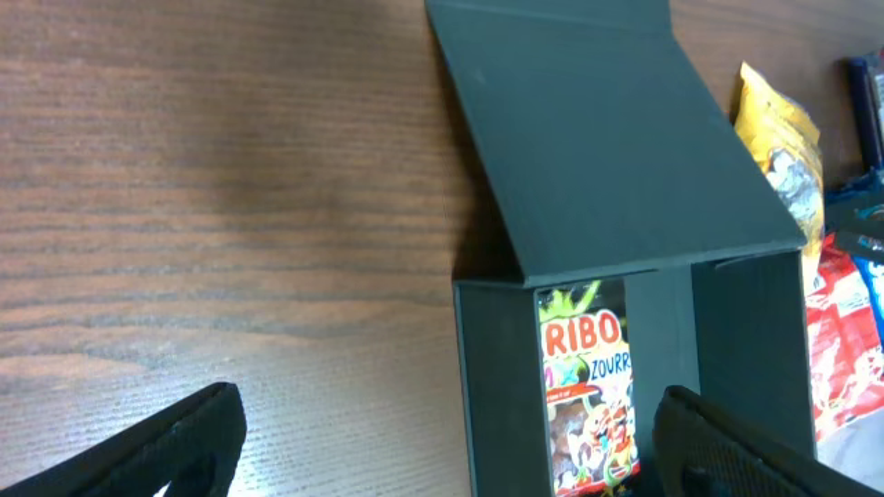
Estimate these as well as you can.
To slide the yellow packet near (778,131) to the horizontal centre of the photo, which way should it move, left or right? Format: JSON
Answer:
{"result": "left"}
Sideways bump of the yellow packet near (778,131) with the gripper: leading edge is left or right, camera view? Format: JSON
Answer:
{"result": "right"}
